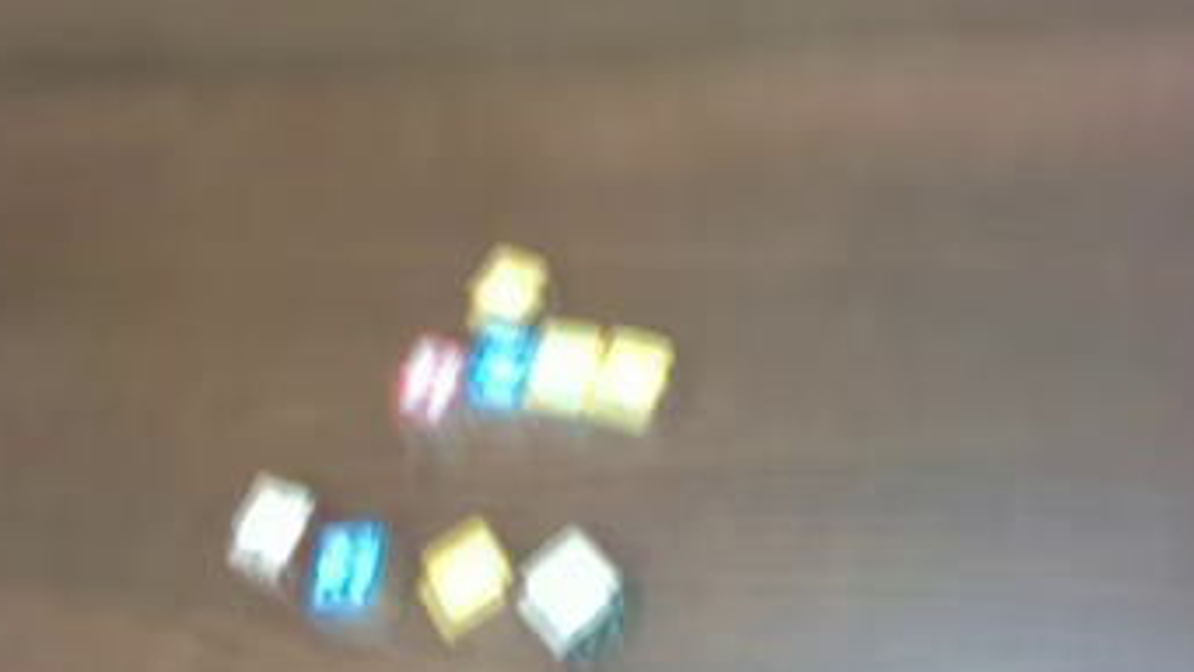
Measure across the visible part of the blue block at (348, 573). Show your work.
Physical size ≈ 4.1 cm
Endpoints: (348, 523), (348, 617)
Size in the image = 617 − 523 = 94 px
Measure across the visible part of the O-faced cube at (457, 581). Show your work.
Physical size ≈ 3.7 cm
Endpoints: (426, 603), (501, 553)
Size in the image = √((501 − 426)² + (603 − 553)²) = 90 px
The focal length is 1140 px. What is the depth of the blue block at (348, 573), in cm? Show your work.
Depth = focal length × physical size / size in the image = 1140 × 4.1 / 94 = 49.7 cm
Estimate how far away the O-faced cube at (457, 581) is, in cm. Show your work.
Depth = focal length × physical size / size in the image = 1140 × 3.7 / 90 = 46.9 cm
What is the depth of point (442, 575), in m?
0.47
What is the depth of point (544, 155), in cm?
63.4
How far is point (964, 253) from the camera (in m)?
0.51
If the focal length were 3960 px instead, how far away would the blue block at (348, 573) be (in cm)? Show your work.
Depth = focal length × physical size / size in the image = 3960 × 4.1 / 94 = 172.7 cm
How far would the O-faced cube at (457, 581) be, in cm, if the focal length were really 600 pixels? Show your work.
Depth = focal length × physical size / size in the image = 600 × 3.7 / 90 = 24.7 cm
